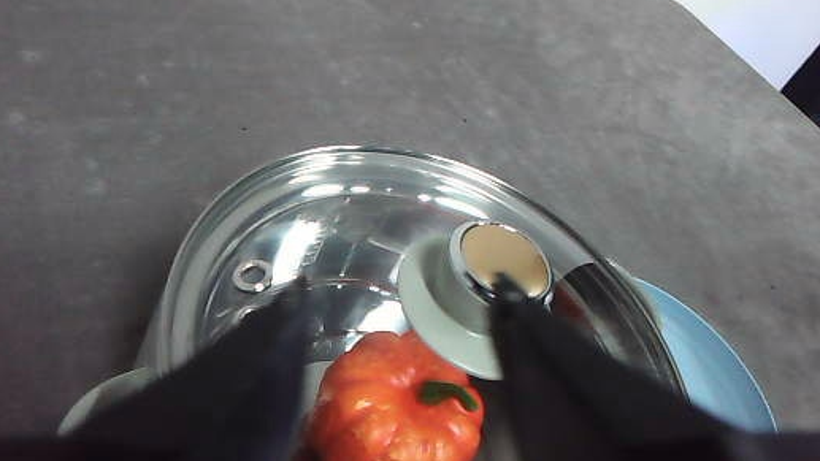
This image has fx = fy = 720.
Along the gripper's forward direction, how far do the fingertips have left to the knob at (479, 276)?
12.3 cm
Before grasping the pumpkin at (395, 419), what lateral and vertical alignment move is needed?
left by 0.3 cm, down by 14.4 cm
Would a 8 cm advance of the TCP along its approach vector fall short of the pumpkin at (395, 419)?
yes
left or right to line up w/ the knob at (479, 276)?
right
